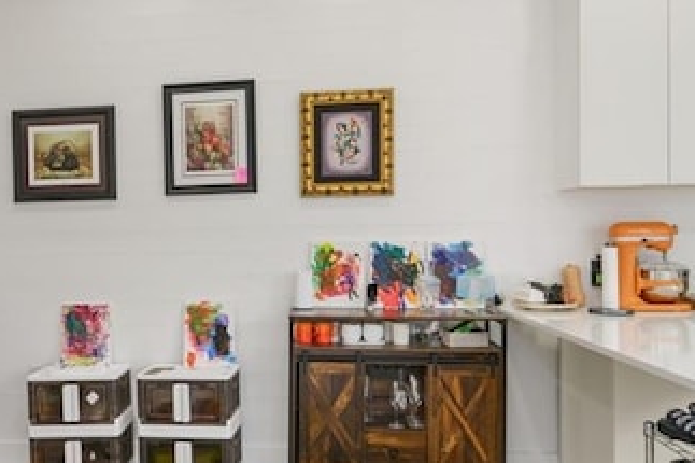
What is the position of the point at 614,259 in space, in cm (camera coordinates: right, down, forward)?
(116, 13, 318)

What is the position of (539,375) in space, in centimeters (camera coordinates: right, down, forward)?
(97, 76, 362)

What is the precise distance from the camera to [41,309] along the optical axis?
11.4 ft

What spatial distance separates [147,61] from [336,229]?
4.66 feet

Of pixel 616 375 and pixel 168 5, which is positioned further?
pixel 168 5

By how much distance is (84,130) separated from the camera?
11.4 ft

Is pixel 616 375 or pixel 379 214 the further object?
pixel 379 214

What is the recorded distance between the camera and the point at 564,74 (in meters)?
3.51

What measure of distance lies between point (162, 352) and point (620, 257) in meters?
2.36

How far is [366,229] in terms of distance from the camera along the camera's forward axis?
3576 millimetres

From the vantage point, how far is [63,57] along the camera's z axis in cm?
352

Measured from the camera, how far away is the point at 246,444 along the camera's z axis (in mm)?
3511

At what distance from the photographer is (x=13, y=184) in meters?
3.46

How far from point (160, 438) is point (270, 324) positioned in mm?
845

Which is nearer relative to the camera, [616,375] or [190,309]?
[616,375]

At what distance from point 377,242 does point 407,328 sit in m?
0.50

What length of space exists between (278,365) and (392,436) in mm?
741

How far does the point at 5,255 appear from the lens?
3476 mm

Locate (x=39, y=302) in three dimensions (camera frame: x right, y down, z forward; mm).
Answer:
(-1775, 410, 3475)

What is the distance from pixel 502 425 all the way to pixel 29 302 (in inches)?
102

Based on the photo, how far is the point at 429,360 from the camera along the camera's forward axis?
319 centimetres
